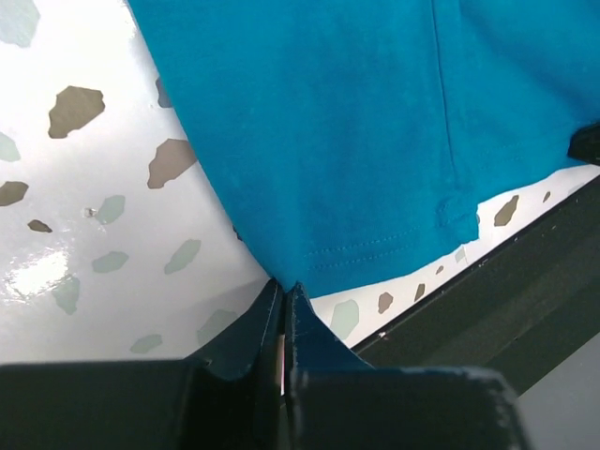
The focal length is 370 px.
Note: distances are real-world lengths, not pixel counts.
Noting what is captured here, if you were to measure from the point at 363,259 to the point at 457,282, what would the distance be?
2.58 inches

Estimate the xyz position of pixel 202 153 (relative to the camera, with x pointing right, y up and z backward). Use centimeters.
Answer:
(-3.5, 2.5, -12.3)

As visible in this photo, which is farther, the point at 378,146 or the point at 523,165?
the point at 523,165

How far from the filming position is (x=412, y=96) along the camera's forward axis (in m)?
0.142

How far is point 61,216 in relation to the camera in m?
0.115

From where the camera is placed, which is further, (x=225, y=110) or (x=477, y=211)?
(x=477, y=211)

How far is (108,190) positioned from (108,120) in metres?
0.022

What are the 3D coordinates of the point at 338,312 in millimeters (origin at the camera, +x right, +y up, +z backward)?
(15, -39, -168)

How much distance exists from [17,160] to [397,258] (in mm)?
142

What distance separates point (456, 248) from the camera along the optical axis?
178 mm

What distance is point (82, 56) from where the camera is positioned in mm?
105

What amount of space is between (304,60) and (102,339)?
0.123 metres

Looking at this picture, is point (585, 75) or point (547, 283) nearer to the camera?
point (585, 75)

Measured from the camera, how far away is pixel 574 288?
0.746 ft

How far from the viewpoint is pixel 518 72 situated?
159 mm

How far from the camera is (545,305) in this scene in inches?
8.70

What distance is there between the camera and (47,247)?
11.6cm
